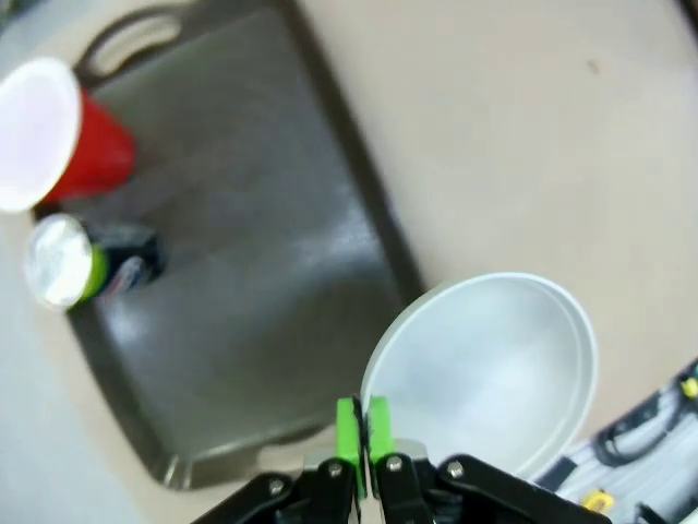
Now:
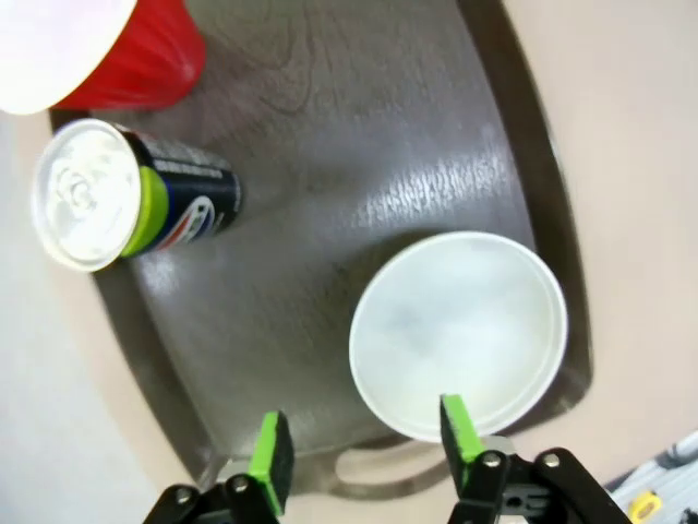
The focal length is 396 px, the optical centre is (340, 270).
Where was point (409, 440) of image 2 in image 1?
[319, 435]
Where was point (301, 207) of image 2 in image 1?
[209, 260]
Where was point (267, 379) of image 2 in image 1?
[199, 389]
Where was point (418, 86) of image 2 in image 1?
[287, 160]
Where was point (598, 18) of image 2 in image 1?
[461, 64]
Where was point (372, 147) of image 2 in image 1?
[255, 212]
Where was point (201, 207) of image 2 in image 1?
[134, 263]
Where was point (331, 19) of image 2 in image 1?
[220, 115]
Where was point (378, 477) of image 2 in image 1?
[296, 468]
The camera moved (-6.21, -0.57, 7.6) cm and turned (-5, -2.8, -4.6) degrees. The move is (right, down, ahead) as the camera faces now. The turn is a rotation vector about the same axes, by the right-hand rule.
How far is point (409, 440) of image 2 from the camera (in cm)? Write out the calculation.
Match in image 1: (319, 435)
Lens distortion: too large to triangulate
Estimated depth ≈ 24.7 cm
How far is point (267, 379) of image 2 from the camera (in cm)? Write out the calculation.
Match in image 1: (199, 389)
Lens distortion: too large to triangulate
Estimated depth ≈ 23.7 cm
